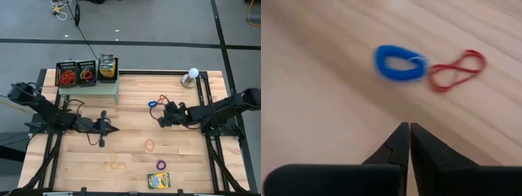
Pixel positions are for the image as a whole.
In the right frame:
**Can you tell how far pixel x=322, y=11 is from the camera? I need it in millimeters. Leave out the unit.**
234

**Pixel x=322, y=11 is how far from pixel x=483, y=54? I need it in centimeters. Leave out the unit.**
21.1

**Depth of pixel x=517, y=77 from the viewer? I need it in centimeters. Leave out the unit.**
19.1

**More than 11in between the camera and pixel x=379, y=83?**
no

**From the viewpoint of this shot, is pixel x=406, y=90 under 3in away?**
no

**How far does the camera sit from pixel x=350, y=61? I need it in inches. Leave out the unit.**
8.0

